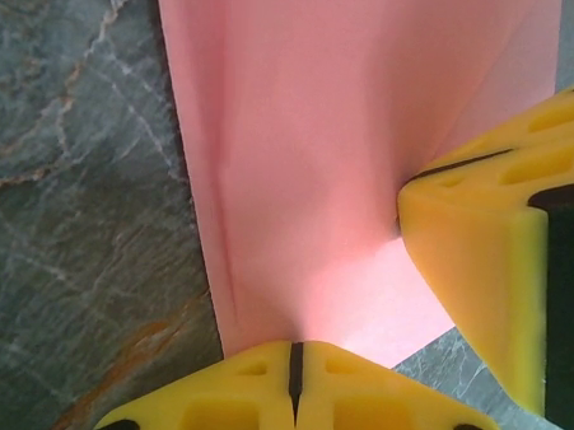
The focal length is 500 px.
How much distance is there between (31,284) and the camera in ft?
0.21

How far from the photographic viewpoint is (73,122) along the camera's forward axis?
2.40 inches

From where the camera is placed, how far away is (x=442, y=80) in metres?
0.10

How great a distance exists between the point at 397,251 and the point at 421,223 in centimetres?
1.6

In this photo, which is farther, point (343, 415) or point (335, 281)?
point (335, 281)

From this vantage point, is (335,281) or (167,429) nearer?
(167,429)

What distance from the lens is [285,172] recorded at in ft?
0.27

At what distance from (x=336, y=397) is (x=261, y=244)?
26 millimetres

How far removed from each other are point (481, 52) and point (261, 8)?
5.2cm

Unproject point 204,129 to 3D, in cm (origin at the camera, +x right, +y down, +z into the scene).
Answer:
(-1.2, -1.2, 7.1)

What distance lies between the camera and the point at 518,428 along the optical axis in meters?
0.17

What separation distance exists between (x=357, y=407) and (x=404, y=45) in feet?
0.20

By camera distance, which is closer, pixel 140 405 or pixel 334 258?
pixel 140 405

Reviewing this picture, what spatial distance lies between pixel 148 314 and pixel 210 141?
28mm

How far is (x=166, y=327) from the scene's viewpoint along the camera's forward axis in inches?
3.09

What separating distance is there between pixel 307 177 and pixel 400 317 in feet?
0.14

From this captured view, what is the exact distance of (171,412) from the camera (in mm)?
68

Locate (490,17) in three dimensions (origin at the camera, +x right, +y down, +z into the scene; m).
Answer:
(0.041, -0.040, 0.097)

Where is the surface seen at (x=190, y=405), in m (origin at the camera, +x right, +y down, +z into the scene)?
(-0.013, 0.026, 0.071)

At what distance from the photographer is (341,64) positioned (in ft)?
0.27

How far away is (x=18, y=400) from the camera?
0.226 feet
